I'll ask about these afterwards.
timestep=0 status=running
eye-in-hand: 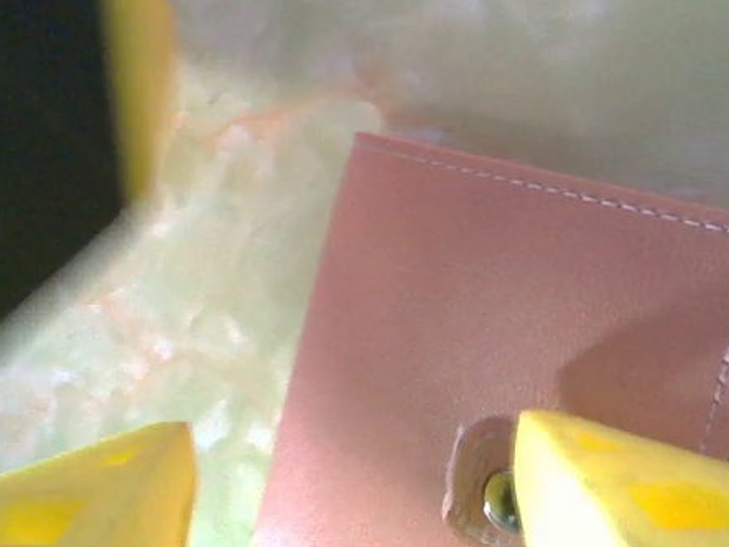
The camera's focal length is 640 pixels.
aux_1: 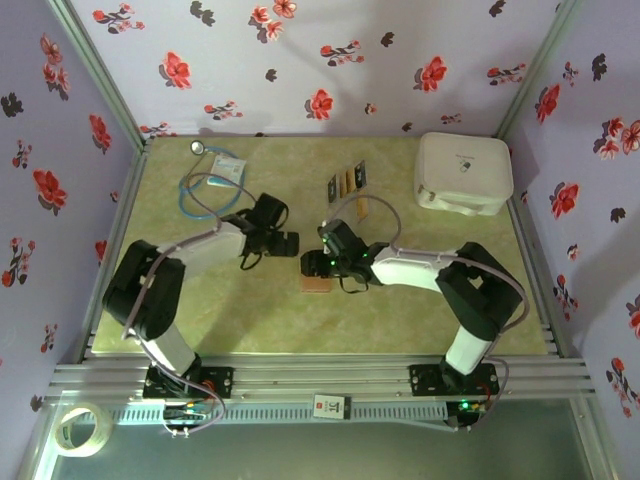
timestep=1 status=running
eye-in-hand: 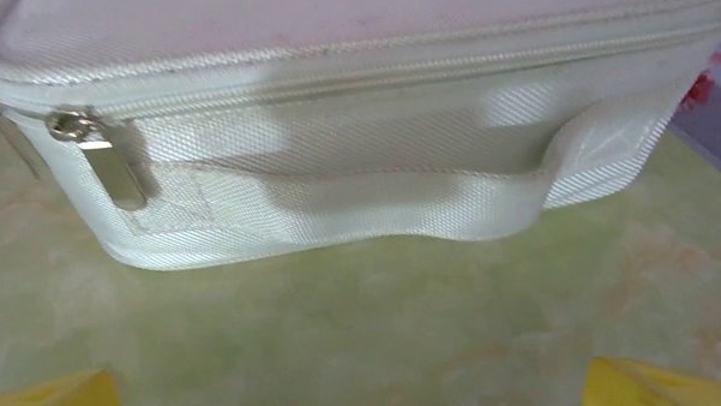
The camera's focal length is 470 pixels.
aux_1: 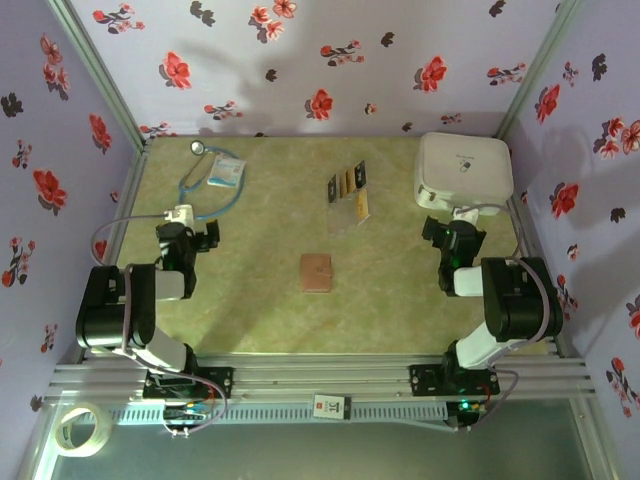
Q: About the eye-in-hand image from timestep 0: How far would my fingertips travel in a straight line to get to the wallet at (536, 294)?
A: 3.9 cm
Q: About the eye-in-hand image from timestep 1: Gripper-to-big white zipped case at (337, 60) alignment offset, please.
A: Left: 0.3 cm; up: 5.4 cm
